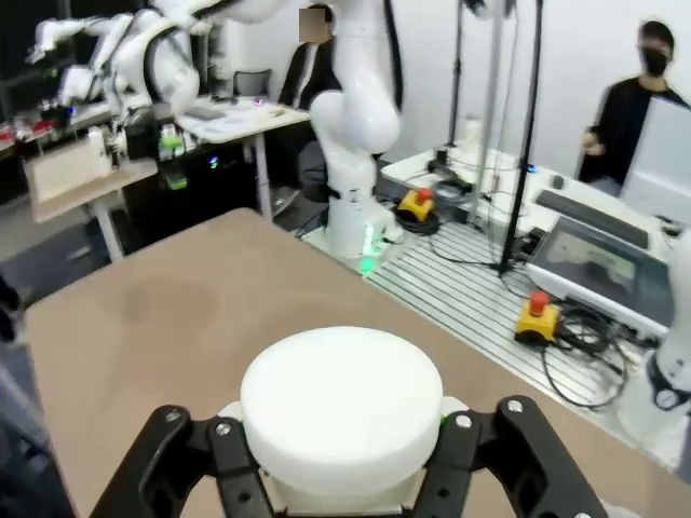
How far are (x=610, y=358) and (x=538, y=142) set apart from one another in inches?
81.00

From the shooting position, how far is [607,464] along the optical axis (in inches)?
15.21

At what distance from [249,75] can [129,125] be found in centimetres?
384.0

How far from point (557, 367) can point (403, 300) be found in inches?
14.60

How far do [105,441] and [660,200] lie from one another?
141.4cm

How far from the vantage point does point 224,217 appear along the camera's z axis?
0.906 m

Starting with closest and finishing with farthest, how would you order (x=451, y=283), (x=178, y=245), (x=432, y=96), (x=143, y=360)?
(x=143, y=360) → (x=178, y=245) → (x=451, y=283) → (x=432, y=96)

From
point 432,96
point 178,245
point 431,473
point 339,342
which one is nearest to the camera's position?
point 431,473

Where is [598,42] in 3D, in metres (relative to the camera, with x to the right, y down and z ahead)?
(1.526, -1.339, 1.703)

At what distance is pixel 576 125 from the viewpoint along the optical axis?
6.805 feet

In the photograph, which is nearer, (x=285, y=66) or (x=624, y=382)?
(x=624, y=382)

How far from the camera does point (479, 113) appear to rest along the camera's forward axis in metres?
2.513

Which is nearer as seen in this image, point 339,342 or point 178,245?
point 339,342

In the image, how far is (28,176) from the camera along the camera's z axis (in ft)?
5.269

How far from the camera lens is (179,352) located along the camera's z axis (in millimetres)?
564

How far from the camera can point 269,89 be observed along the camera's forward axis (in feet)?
13.403

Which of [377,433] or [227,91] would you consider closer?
[377,433]

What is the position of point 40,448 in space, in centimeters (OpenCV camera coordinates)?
(-123.8, 74.5, 111.4)

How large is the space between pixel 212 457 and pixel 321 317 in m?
0.535

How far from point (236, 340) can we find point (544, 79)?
243.6 cm

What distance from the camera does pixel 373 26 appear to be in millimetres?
672

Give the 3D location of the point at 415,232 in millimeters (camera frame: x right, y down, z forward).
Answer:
(200, -94, 1085)

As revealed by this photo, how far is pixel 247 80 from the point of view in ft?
12.598
